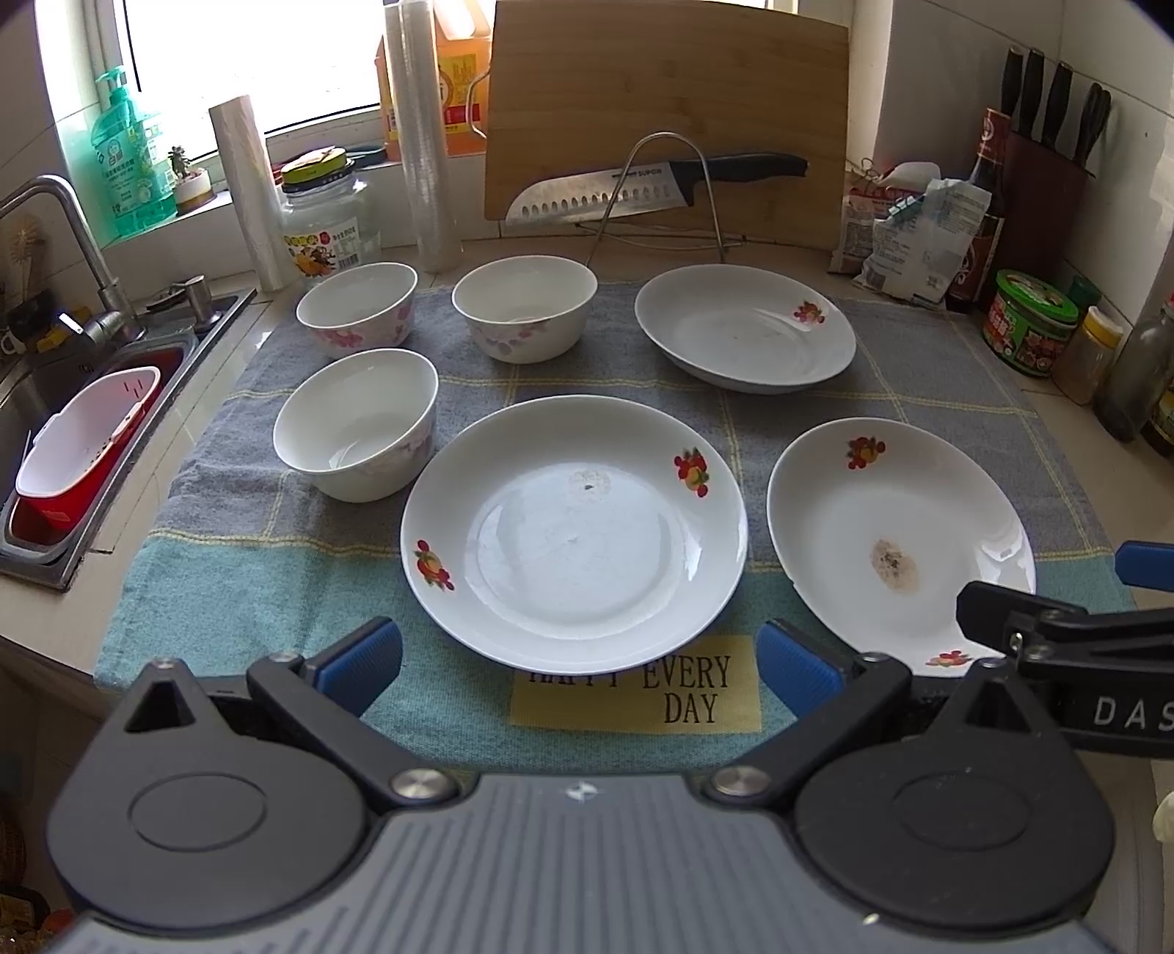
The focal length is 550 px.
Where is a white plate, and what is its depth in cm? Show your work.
Location: (556, 538)
Edges: (401, 534), (747, 534)
Span in pixels = 747 - 401 = 346 px
Actual span ~ 17.4 cm
Distance from the camera = focal length * actual span / span in pixels = 550 * 17.4 / 346 = 27.7 cm
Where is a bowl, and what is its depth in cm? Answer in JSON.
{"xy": [356, 425], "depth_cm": 33.9}
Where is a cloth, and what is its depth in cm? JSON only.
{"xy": [250, 564], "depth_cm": 28.9}
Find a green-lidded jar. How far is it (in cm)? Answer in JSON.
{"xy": [1029, 326], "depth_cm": 37.5}
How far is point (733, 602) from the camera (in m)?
0.271
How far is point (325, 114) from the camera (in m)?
0.544
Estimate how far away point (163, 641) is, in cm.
25.2
